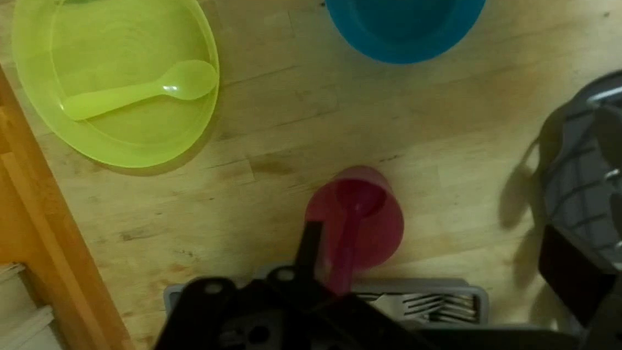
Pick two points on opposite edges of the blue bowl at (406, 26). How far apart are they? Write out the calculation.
Real size ≈ 10.1 cm
Edges: (336, 28), (471, 28)
Size in pixels = 471 − 336 = 135 px
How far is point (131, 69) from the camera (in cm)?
37.1
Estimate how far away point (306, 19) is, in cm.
34.6
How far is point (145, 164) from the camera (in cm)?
38.0
